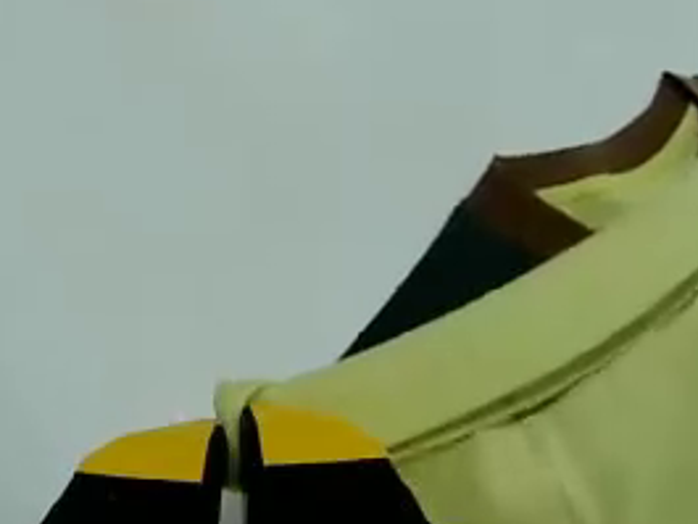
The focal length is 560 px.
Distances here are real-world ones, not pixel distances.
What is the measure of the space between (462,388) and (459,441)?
0.048 ft

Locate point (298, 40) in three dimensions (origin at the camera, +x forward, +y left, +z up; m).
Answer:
(0.236, 0.020, 0.098)

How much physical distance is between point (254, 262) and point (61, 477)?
9.3 centimetres

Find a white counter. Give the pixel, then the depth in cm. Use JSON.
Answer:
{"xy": [85, 85], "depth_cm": 22.0}

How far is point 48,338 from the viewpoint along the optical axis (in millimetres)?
165

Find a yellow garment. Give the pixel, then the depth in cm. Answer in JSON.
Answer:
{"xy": [665, 348], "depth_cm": 15.6}

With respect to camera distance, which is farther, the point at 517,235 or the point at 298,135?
the point at 298,135

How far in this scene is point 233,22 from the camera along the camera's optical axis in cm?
24.2

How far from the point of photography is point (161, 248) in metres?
0.18

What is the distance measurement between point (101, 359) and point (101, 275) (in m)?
0.03

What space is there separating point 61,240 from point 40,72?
0.10 meters

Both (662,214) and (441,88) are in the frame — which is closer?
(662,214)

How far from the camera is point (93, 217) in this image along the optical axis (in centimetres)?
18.8

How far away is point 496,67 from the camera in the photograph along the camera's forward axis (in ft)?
0.76

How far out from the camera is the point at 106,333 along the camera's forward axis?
0.548 feet

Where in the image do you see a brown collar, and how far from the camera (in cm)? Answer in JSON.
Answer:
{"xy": [586, 177], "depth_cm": 19.8}

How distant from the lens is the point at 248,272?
7.12 inches

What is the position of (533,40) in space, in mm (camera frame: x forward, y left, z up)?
(241, -92, 98)

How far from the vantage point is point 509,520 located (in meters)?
0.13

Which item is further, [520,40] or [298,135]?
[520,40]
